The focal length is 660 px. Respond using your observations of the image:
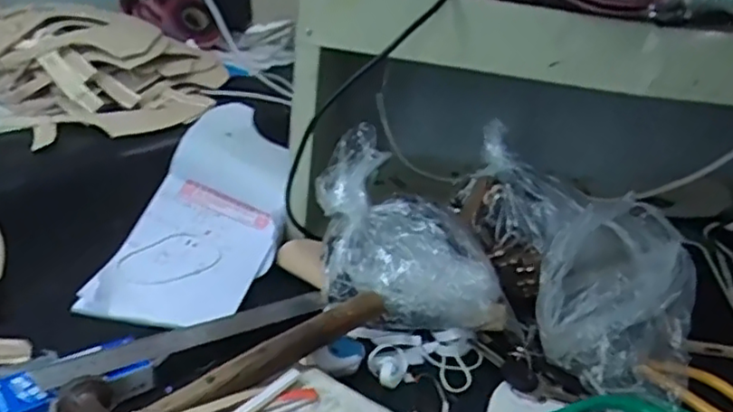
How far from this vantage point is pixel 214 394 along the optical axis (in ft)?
1.380

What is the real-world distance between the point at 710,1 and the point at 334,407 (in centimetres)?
51.7

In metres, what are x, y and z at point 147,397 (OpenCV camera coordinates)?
(-0.156, 0.137, 0.471)

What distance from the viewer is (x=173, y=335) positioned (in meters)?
0.517

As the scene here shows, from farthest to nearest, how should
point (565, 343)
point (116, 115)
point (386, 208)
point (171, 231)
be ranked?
point (116, 115) → point (171, 231) → point (386, 208) → point (565, 343)

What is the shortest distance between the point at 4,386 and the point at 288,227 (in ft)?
0.965

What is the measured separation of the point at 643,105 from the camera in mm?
597

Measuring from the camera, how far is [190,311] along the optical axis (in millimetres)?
559

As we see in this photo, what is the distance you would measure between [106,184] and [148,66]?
22.2 centimetres

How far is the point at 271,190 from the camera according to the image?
0.725m

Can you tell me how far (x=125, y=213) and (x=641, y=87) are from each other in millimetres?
483

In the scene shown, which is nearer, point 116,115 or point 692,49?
point 692,49

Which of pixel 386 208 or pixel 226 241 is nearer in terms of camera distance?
pixel 386 208

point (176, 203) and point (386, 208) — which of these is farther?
point (176, 203)

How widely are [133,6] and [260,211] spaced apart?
1.999 feet

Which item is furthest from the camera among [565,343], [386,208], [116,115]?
[116,115]

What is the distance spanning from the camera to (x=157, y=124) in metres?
0.742

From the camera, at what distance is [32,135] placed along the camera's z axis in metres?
0.663

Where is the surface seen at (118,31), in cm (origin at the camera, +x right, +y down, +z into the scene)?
(-31.5, -22.3, 84.0)

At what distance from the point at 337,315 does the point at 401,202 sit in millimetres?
132

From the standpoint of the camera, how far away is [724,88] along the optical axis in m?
0.577

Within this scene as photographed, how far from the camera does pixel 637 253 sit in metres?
0.558

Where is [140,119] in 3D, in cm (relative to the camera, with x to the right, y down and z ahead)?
(-25.3, -9.7, 73.9)
